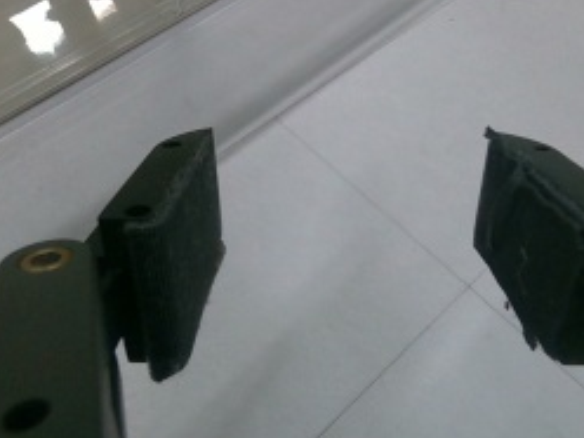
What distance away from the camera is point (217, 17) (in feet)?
0.731

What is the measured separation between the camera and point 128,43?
0.215 metres

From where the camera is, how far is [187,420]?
0.456 feet

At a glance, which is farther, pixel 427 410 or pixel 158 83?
pixel 158 83

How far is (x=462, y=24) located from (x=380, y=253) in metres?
0.119

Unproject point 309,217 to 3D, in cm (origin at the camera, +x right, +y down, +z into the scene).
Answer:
(0.6, 0.0, 17.0)

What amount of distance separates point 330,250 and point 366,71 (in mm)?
82

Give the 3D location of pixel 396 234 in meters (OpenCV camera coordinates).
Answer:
(0.035, 0.005, 0.167)

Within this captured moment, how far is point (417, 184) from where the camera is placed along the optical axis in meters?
0.176

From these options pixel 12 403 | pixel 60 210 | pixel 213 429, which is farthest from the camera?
pixel 60 210

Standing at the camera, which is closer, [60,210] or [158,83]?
[60,210]

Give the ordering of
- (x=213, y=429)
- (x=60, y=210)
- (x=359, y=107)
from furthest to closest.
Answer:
(x=359, y=107)
(x=60, y=210)
(x=213, y=429)

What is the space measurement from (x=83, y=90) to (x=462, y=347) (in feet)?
0.548

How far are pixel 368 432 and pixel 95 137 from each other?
13.8 centimetres

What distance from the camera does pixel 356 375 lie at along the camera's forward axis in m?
0.144

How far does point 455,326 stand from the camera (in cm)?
15.0

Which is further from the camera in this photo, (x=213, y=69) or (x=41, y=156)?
(x=213, y=69)

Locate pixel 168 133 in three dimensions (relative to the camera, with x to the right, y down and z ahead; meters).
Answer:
(-0.045, -0.032, 0.191)

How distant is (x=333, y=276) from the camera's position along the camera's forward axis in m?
0.160

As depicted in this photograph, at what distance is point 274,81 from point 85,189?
0.267 feet

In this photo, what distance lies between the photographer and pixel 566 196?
8.1cm

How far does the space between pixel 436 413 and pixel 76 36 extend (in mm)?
198

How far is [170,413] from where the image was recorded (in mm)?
140
